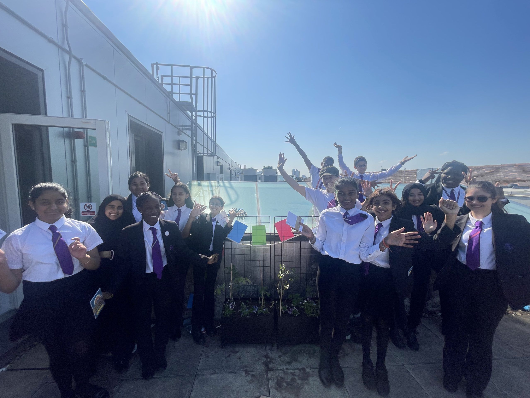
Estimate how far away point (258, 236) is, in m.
2.889
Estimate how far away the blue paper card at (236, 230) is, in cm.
290.6
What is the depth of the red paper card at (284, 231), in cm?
282.6
